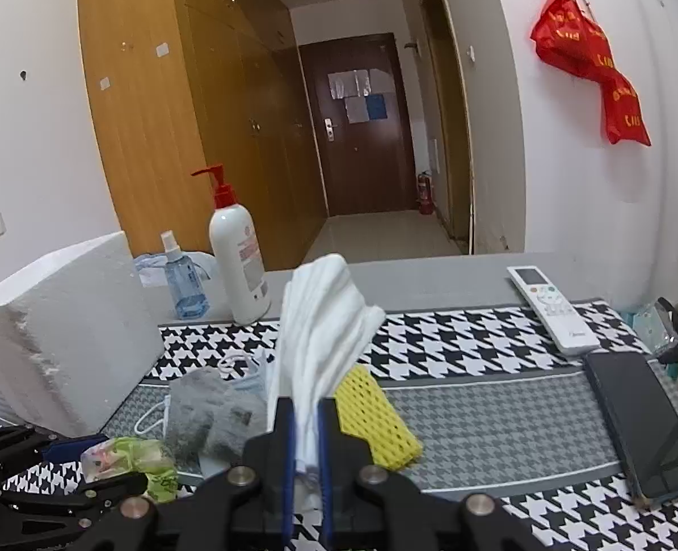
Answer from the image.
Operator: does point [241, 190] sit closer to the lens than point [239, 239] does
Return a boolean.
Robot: false
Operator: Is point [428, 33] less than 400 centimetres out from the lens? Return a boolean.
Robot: true
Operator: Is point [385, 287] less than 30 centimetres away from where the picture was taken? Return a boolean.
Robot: false
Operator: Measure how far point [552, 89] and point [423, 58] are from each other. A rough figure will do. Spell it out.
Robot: two hundred nine centimetres
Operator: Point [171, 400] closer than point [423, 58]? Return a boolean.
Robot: true
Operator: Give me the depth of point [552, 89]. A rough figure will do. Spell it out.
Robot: ninety-seven centimetres
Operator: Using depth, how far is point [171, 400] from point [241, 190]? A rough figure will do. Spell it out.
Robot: one hundred sixty-four centimetres
